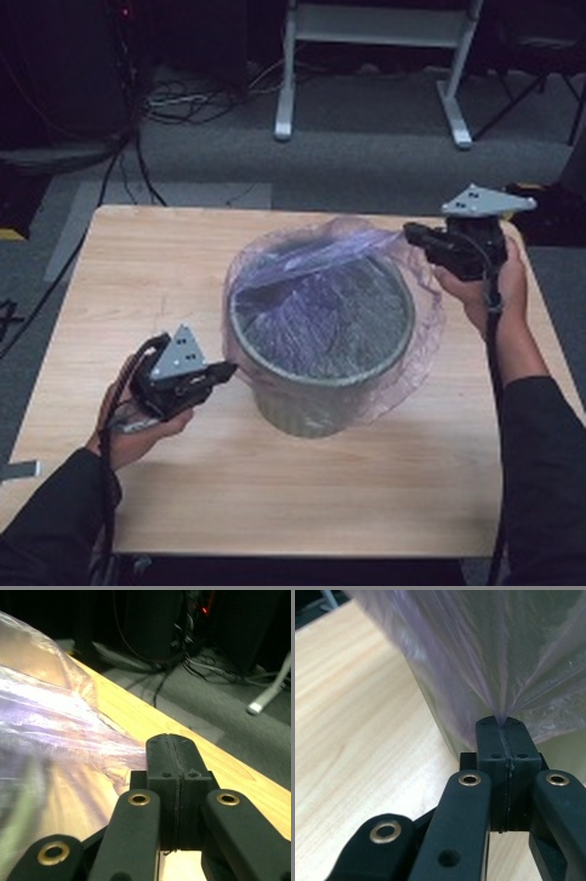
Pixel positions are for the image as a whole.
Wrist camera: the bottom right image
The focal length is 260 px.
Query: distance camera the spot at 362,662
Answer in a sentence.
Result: The distance from the camera to the spot at 362,662 is 33.7cm.
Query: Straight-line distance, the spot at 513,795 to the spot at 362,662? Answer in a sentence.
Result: The distance of the spot at 513,795 from the spot at 362,662 is about 30.1cm.
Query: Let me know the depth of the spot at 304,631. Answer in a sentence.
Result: Measured from the camera, the spot at 304,631 is 41.7cm away.
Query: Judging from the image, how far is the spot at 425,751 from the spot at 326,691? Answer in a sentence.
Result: The Euclidean distance from the spot at 425,751 to the spot at 326,691 measures 15.4cm.
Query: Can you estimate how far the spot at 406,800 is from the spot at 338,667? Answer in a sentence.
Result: In the real scene, the spot at 338,667 and the spot at 406,800 are separated by 21.4cm, point to point.
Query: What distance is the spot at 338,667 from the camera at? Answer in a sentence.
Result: From where the picture was taken, the spot at 338,667 is about 34.0cm away.
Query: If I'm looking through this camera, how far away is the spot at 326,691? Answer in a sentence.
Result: Measured from the camera, the spot at 326,691 is 31.3cm away.
